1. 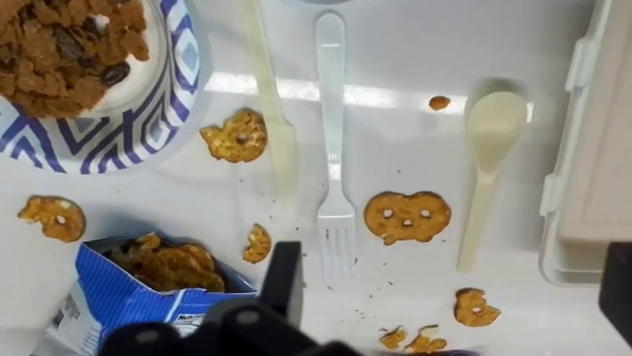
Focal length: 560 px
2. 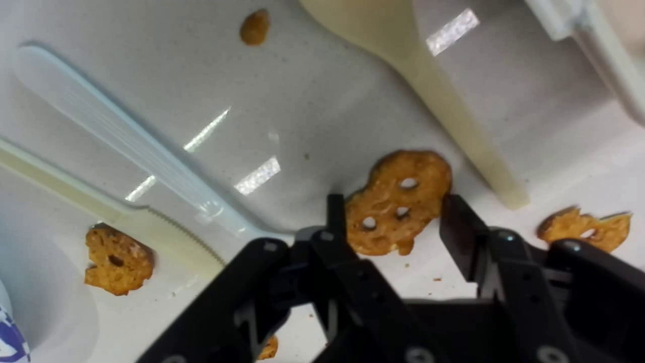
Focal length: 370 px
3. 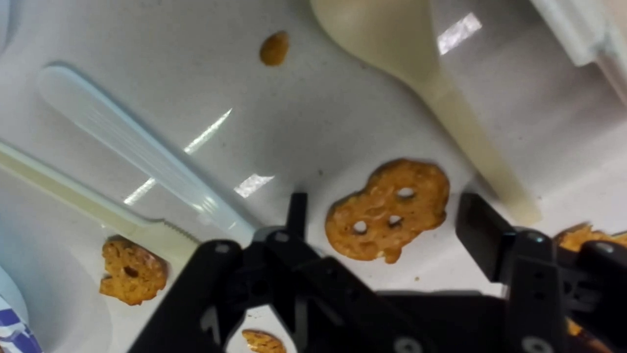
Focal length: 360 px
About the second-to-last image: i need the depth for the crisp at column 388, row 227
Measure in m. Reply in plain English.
About 0.172 meters.

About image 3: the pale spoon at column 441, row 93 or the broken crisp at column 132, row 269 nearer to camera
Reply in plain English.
It's the pale spoon.

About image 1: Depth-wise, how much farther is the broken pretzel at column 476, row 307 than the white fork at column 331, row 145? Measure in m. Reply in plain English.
0.066 meters, approximately.

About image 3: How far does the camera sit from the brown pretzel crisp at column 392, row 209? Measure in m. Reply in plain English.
0.163 meters from the camera.

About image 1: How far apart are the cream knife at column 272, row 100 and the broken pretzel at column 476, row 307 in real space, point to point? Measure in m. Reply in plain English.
I get 0.228 meters.

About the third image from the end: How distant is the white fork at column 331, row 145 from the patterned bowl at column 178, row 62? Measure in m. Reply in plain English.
It's about 0.109 meters.

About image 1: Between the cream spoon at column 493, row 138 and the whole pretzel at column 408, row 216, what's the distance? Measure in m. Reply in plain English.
roughly 0.080 meters

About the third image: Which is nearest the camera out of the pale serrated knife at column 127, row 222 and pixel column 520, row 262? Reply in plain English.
Pixel column 520, row 262 is closest.

